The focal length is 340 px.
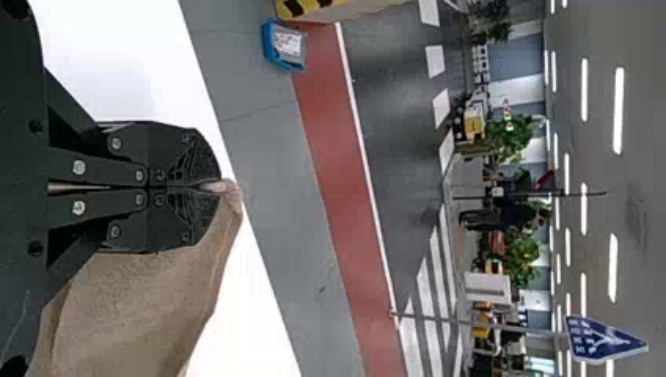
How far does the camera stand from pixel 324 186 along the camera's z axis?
2436 millimetres

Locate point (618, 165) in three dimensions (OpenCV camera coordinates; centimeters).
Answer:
(437.1, -32.9, 516.6)

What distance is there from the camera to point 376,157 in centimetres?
342.0

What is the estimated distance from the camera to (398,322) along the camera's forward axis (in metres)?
3.726

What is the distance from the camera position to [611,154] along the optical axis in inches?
213.28

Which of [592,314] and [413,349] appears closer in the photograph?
[413,349]

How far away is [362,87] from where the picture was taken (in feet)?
10.554

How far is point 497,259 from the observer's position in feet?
29.775

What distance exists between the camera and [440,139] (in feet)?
21.959

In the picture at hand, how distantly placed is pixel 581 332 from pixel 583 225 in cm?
600.7

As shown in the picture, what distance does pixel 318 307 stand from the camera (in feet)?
7.401

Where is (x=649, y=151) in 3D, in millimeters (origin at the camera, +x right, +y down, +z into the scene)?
(3792, -427, 4041)

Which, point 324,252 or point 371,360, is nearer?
point 324,252

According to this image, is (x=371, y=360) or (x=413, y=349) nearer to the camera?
(x=371, y=360)

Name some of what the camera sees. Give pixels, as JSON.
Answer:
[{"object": "towel", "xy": [142, 310]}]

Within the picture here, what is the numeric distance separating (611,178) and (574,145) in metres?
3.173

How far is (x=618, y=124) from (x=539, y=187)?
1451 mm

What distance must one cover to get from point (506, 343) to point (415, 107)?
24.010 feet
